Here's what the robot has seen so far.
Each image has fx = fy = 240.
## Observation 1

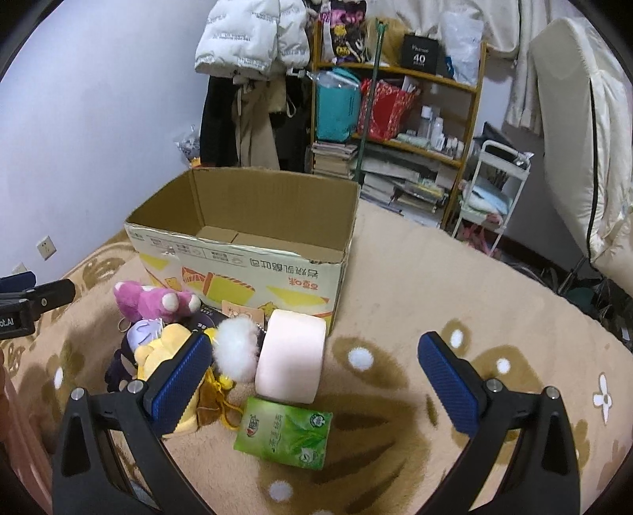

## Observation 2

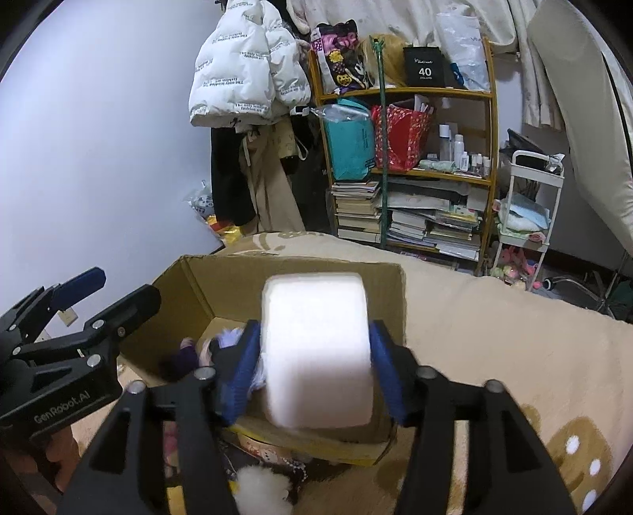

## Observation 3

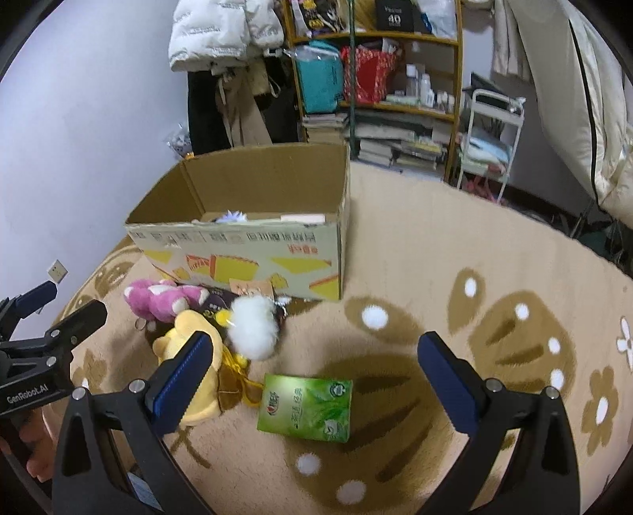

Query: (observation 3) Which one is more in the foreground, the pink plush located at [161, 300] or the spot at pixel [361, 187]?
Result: pink plush located at [161, 300]
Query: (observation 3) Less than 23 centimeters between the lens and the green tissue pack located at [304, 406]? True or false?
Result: True.
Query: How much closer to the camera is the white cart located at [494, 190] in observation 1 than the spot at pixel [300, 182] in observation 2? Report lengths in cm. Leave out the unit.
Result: 35.2
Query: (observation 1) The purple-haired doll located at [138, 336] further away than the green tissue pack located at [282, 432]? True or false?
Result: True.
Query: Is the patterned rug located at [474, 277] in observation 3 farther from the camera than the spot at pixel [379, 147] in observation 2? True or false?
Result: False.
